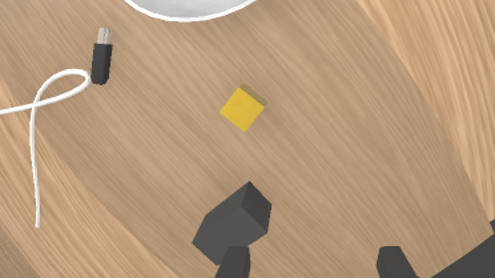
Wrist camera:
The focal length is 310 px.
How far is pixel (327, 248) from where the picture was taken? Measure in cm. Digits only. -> 29.9
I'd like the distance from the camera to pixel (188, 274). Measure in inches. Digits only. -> 13.3
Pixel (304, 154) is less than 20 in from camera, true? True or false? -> true
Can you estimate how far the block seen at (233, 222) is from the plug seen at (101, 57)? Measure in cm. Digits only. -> 19.4
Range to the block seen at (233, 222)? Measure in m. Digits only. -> 0.249
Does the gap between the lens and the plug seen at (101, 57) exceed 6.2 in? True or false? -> true
